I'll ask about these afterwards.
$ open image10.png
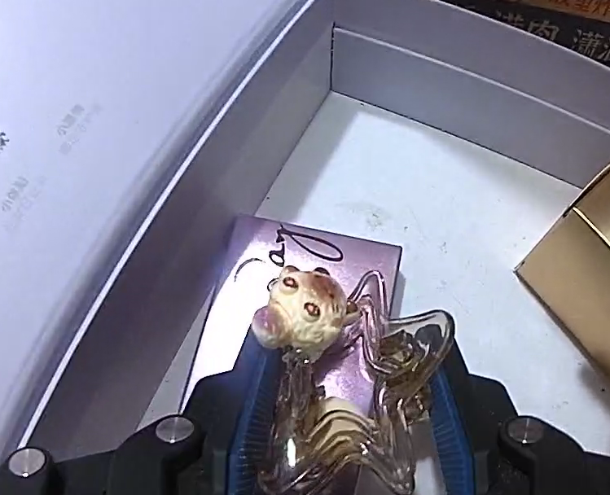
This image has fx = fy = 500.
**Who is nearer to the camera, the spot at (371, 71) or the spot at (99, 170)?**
The spot at (99, 170)

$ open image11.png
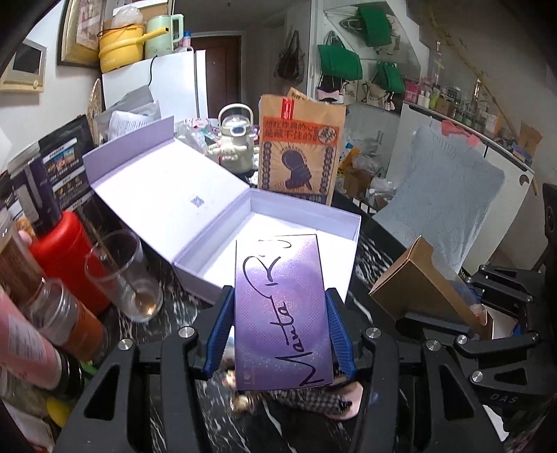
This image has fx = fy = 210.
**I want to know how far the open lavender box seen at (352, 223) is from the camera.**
About 36.9 centimetres

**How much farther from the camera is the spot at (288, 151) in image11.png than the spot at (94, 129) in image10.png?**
26.7 centimetres

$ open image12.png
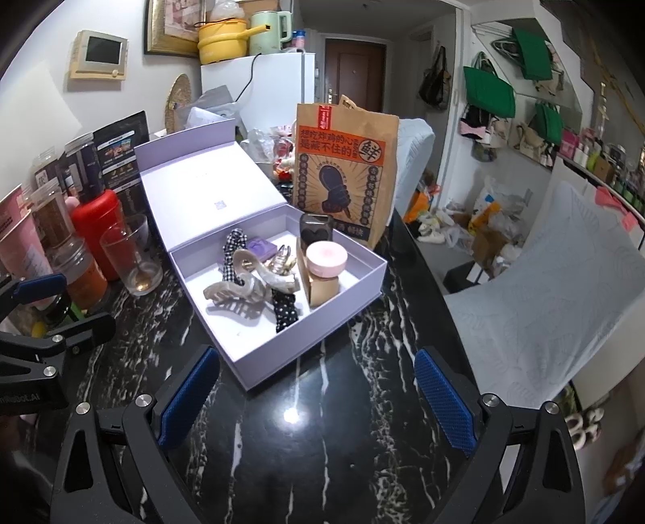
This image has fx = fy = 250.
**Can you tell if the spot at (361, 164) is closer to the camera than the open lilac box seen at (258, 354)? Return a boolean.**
False

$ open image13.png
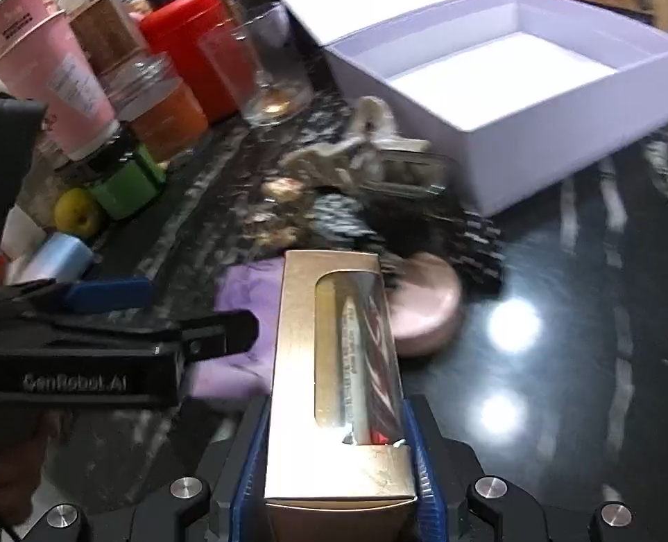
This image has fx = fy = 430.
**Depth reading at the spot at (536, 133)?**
About 20.8 centimetres

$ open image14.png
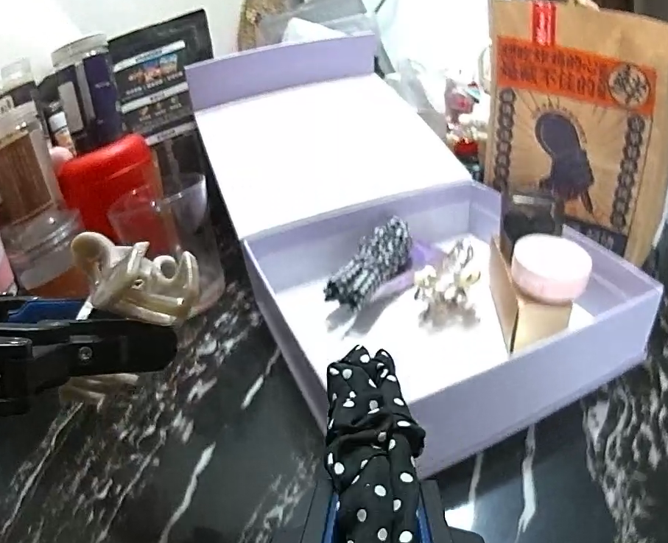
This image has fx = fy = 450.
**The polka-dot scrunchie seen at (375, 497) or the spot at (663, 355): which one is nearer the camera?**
The polka-dot scrunchie seen at (375, 497)

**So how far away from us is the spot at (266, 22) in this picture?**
About 70.9 centimetres

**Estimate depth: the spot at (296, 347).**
About 25.2 centimetres

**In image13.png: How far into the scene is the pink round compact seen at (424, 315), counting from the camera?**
About 18.2 centimetres

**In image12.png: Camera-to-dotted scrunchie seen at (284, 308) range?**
About 28.8 centimetres

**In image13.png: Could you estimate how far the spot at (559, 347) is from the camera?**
About 17.1 centimetres

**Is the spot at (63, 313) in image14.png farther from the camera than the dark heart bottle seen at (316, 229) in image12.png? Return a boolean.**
False

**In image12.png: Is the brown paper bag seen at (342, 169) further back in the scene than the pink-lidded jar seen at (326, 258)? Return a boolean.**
True

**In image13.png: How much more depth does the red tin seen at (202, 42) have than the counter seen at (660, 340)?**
About 18.6 centimetres

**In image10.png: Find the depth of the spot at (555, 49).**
About 12.5 centimetres

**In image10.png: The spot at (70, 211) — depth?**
About 9.8 centimetres

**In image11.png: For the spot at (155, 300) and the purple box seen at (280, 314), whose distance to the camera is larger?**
The spot at (155, 300)

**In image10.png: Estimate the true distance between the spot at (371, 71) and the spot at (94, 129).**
About 10.3 centimetres

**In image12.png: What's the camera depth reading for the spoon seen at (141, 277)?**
About 31.2 centimetres

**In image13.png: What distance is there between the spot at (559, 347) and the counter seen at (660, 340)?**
About 5.2 centimetres

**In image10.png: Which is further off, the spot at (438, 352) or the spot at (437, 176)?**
The spot at (437, 176)

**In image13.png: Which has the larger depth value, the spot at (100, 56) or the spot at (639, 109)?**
The spot at (100, 56)

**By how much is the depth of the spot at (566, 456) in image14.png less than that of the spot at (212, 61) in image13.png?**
14.9 centimetres

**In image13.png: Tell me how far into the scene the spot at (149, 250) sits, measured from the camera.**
About 33.9 centimetres

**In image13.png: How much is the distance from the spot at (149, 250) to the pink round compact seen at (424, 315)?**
About 25.4 centimetres

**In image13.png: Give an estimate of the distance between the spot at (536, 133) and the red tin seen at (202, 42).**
About 29.6 centimetres

